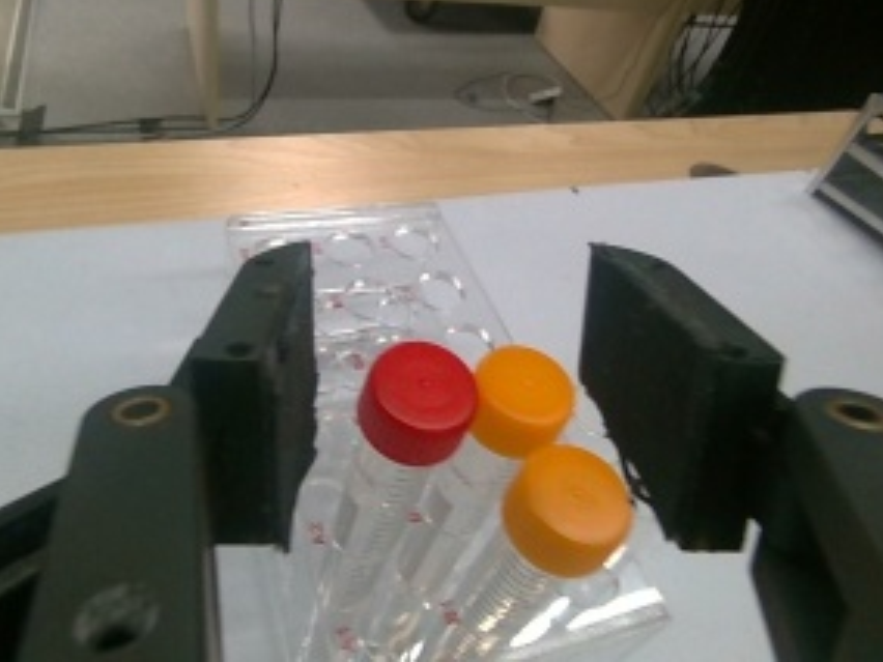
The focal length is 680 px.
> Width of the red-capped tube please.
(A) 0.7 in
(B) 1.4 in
(A) 0.7 in
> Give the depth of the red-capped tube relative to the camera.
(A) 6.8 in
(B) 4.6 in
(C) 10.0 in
(B) 4.6 in
